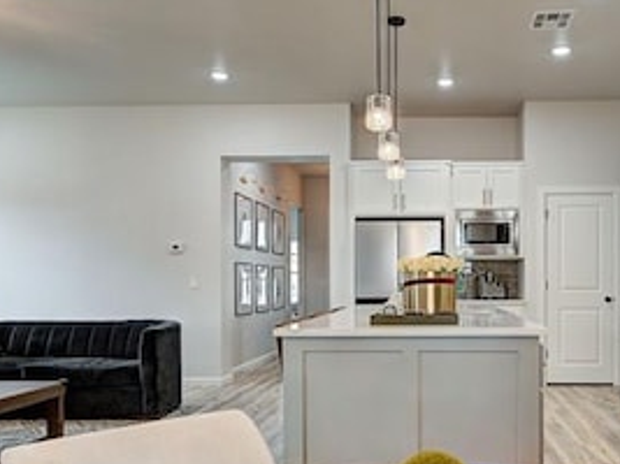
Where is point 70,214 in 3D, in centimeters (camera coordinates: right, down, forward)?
(-243, -13, 756)

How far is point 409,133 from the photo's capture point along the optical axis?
7.47 meters

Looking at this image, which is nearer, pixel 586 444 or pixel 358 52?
pixel 586 444

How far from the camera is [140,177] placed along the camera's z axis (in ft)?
24.5

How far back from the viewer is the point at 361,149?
7.32 metres

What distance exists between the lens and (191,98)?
23.6ft

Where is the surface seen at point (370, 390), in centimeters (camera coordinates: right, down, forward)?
(26, 67, 269)

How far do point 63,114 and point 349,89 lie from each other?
3.12 meters

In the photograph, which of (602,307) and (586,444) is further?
(602,307)

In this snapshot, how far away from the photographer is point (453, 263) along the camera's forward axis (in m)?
2.96

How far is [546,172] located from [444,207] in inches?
43.9

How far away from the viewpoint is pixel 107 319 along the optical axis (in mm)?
7395

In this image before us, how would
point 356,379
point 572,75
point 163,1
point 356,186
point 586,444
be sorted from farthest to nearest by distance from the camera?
point 356,186
point 572,75
point 163,1
point 586,444
point 356,379

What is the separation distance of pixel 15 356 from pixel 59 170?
214 centimetres

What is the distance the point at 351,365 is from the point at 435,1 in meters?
2.83

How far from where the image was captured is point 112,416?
5520mm

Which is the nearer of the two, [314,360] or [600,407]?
[314,360]

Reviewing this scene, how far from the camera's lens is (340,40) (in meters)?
5.36

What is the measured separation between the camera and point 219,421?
54.1 inches

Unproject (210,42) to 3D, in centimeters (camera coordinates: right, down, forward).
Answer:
(-72, -145, 558)

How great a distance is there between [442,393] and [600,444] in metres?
2.04

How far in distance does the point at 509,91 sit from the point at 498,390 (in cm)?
452

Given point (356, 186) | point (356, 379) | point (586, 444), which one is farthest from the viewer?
point (356, 186)
